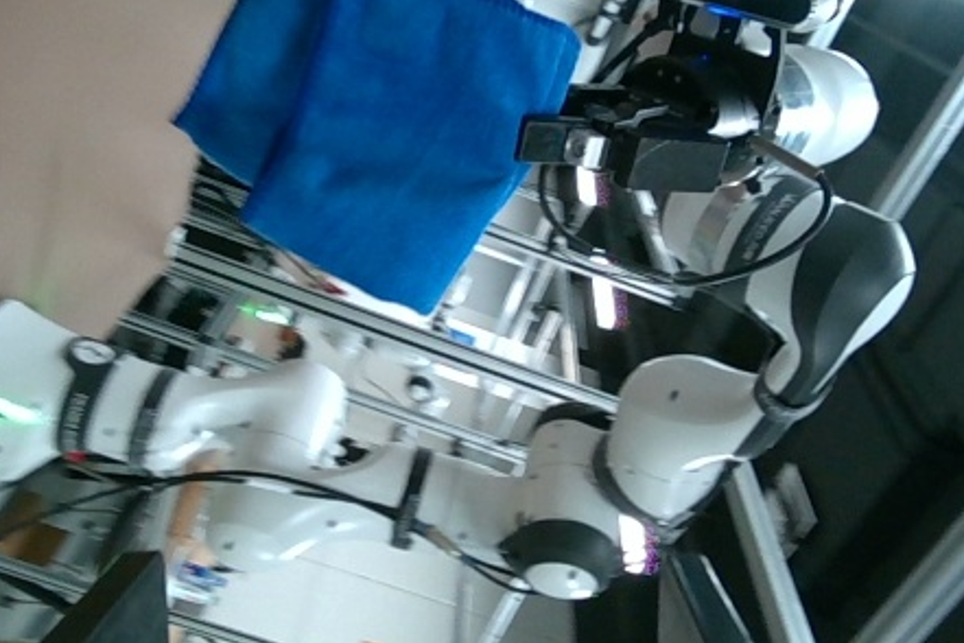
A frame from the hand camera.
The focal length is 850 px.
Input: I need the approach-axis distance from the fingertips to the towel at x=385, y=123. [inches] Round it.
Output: 11 inches ahead.
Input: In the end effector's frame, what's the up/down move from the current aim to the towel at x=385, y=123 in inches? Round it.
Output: Go 5 inches up.
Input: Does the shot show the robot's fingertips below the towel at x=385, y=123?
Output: Yep.
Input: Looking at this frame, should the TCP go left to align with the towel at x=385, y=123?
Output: yep
